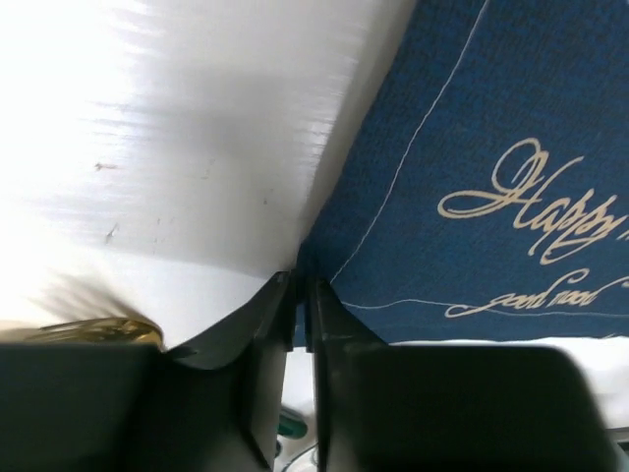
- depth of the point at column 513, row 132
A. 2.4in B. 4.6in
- B
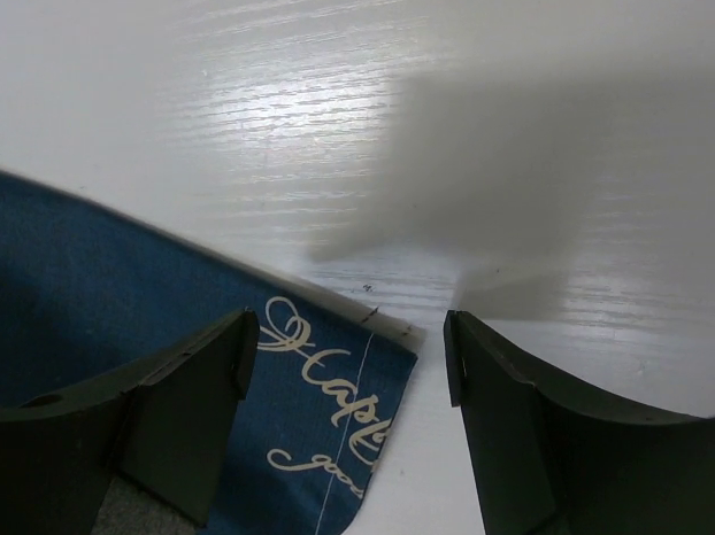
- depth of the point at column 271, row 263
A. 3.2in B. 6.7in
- B
